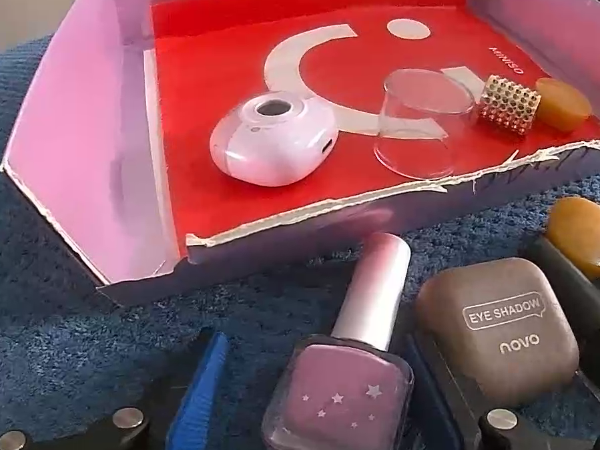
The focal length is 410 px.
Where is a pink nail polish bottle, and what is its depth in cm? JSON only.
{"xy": [340, 402], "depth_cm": 9.5}
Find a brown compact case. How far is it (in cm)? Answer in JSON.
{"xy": [499, 326], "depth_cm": 10.9}
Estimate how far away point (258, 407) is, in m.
0.110
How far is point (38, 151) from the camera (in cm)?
9.1
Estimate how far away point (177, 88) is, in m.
0.211
